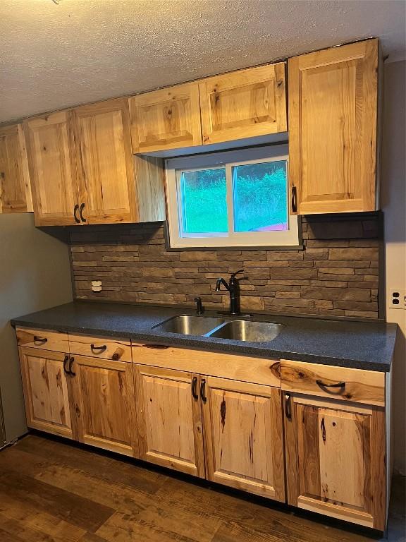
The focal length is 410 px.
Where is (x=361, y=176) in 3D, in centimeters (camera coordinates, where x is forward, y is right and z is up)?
(191, 74, 44)

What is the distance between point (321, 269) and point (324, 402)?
2.63ft

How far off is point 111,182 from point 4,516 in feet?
6.37

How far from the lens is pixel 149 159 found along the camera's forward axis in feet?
8.64

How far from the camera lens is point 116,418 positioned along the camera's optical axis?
97.0 inches

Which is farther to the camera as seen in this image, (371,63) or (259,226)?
(259,226)

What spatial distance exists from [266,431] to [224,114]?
1620 millimetres

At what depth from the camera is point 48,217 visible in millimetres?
2861

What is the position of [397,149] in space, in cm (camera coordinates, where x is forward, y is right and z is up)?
(210, 99, 62)

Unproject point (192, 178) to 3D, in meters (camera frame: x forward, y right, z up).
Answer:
(2.79, -0.07, 0.62)

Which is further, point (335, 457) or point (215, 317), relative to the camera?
point (215, 317)

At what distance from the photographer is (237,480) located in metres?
2.11

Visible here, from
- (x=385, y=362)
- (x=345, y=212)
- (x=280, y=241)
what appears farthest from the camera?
(x=280, y=241)

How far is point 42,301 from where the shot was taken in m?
3.02

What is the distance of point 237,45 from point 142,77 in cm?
58

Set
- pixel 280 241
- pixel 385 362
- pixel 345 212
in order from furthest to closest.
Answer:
pixel 280 241 > pixel 345 212 > pixel 385 362

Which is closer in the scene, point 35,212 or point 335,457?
point 335,457

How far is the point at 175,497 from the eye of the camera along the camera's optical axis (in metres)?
2.21

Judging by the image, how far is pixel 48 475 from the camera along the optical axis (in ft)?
8.06

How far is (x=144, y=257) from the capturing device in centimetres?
295

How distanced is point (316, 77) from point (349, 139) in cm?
33

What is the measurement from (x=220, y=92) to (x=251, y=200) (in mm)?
710

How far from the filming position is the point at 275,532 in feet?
6.34
